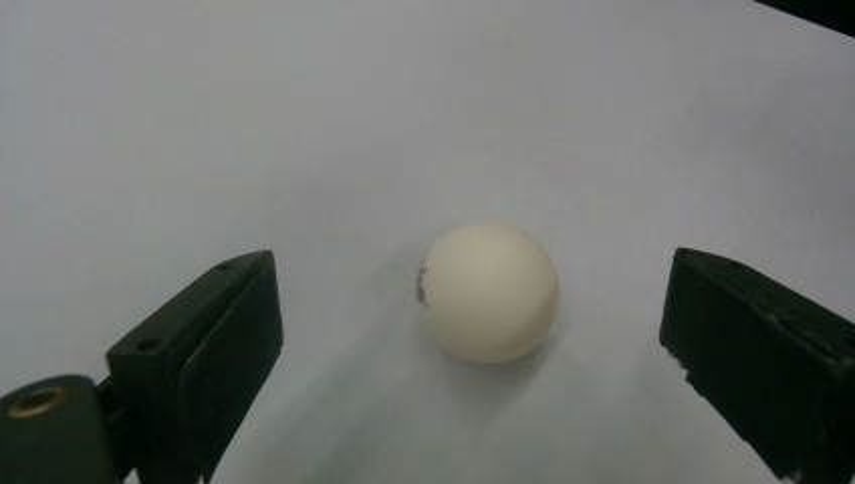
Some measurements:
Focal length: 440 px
Find the depth of the ball.
A. 7.7 centimeters B. 5.4 centimeters C. 11.0 centimeters D. 3.8 centimeters
Answer: C
open gripper how much for the ball?
A. 10.2 centimeters B. 3.7 centimeters C. 6.1 centimeters D. 17.0 centimeters
Answer: B
